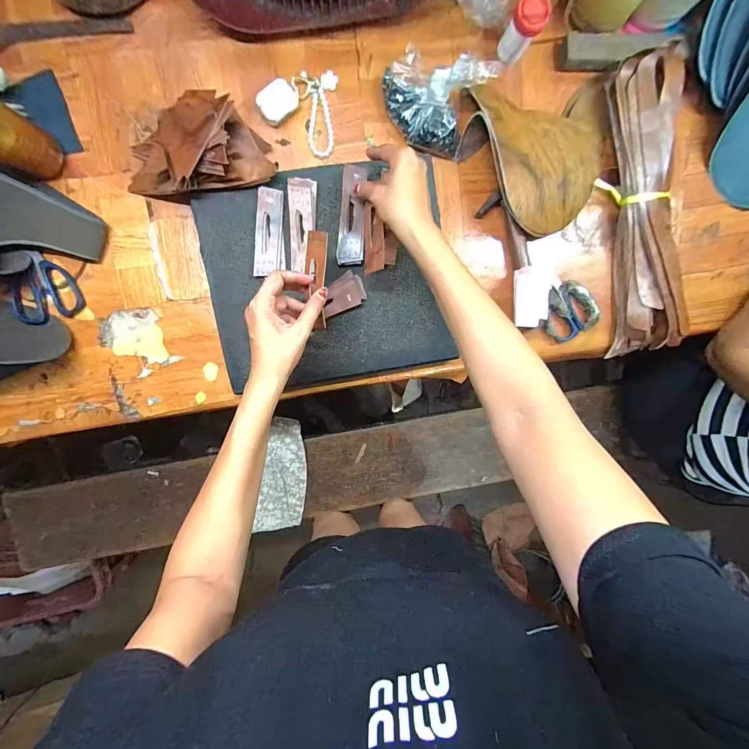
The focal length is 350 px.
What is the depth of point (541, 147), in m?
0.460
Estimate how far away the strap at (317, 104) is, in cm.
48.4
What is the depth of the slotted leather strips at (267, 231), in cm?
47.5
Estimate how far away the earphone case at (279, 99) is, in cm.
47.6
